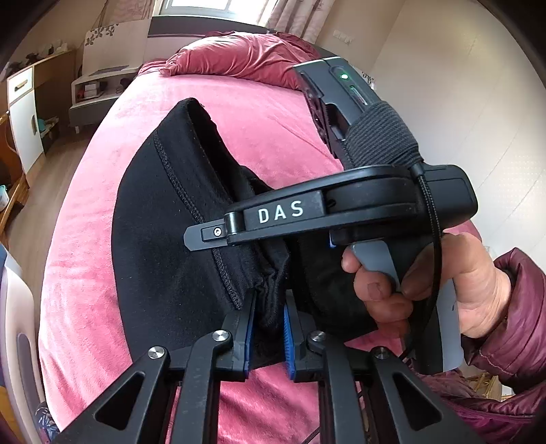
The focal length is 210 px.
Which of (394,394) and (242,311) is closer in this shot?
(394,394)

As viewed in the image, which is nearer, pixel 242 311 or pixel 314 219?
pixel 314 219

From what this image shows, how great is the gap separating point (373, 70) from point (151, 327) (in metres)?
2.869

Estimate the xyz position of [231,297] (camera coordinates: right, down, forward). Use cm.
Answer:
(-2.3, 3.7, 12.4)

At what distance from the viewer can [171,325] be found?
12.9cm

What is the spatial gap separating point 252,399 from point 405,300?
15.4cm

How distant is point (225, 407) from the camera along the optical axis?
0.139 metres

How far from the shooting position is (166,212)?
13.4 cm

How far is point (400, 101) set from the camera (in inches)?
59.42

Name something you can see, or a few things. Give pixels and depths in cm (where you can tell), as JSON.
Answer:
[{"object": "black pants", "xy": [164, 246], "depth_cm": 13.6}, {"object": "crumpled dark-red duvet", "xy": [239, 61], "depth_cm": 74.8}, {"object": "white-fronted cabinet", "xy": [22, 113]}, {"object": "pink bed cover", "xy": [85, 273]}, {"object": "dark-red padded sleeve", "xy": [519, 324]}]

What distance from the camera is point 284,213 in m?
0.069

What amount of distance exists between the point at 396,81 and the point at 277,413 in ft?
8.617

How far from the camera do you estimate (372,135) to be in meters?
0.072

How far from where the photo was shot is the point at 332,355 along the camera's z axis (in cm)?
6.3

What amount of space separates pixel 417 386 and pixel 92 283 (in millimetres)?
262

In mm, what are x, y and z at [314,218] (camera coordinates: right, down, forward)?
(14, -6, 65)

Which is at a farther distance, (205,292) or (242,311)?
(205,292)

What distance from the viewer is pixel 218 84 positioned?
651mm
